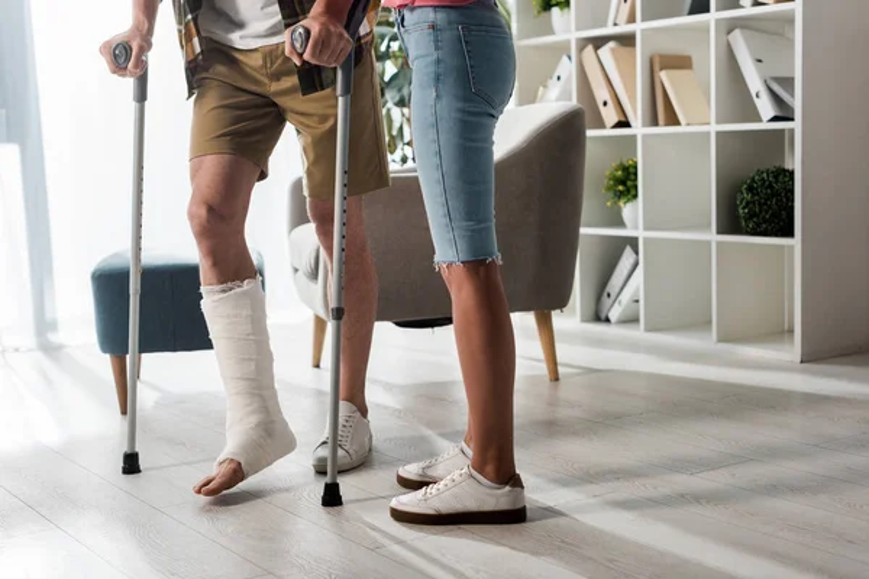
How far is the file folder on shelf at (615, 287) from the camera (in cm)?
392.4
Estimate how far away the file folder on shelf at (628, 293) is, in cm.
389.6
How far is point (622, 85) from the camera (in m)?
3.758
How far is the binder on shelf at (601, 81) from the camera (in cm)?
382.0
